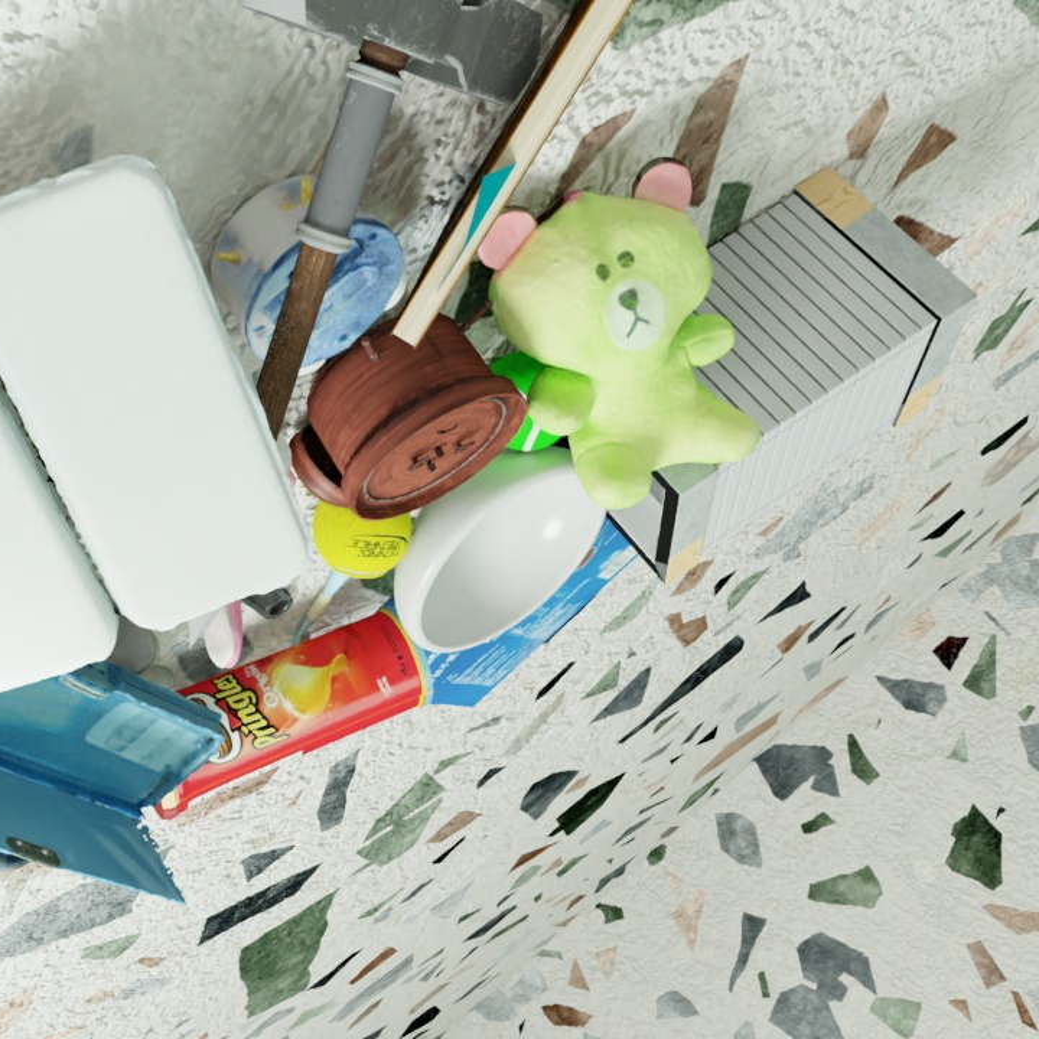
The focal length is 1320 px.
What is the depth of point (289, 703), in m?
0.92
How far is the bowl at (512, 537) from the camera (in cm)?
93.9
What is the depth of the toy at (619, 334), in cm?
79.5
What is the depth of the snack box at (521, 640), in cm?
111.8
